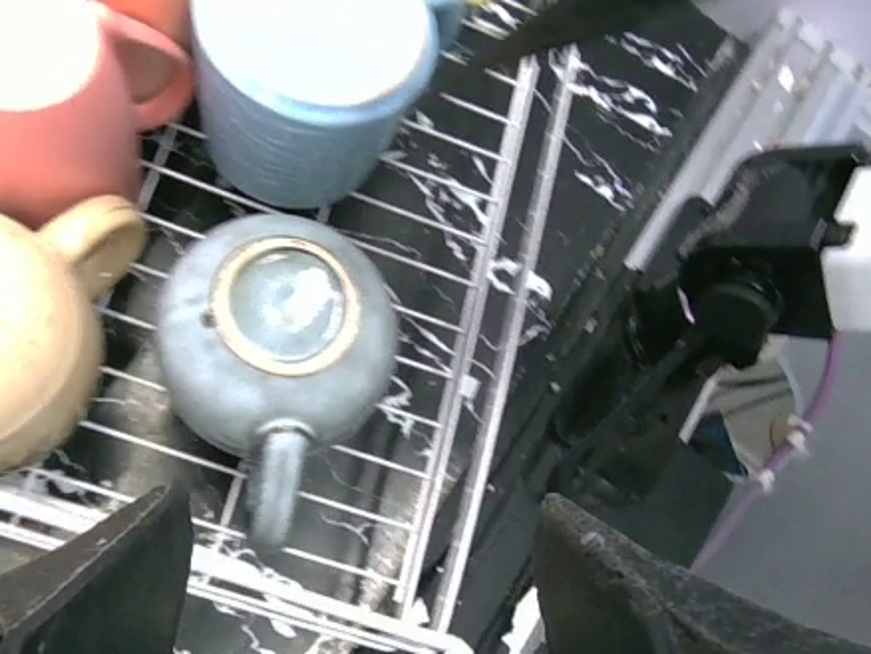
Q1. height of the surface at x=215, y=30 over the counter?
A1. 13.0 centimetres

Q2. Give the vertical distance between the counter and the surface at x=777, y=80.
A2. 0.0 centimetres

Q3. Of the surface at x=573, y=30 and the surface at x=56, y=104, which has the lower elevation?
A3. the surface at x=56, y=104

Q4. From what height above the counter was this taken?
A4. 39.7 centimetres

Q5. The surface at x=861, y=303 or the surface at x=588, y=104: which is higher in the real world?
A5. the surface at x=861, y=303

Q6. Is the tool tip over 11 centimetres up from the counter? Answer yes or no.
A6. yes

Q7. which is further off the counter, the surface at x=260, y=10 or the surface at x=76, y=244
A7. the surface at x=260, y=10

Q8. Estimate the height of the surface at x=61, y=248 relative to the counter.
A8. 11.1 centimetres

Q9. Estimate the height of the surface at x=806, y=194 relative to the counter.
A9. 14.8 centimetres

